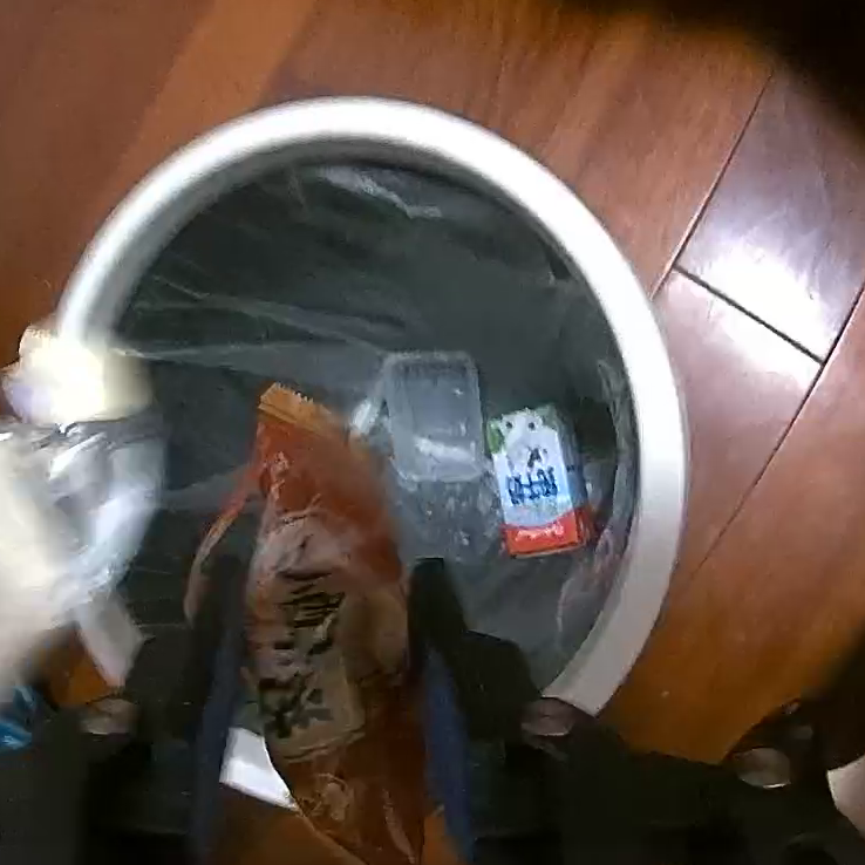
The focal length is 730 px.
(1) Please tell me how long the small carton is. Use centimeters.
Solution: The object referred to as the small carton is roughly 8.9 centimetres long.
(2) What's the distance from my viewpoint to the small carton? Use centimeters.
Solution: The range from the camera to the small carton is 42.9 centimetres.
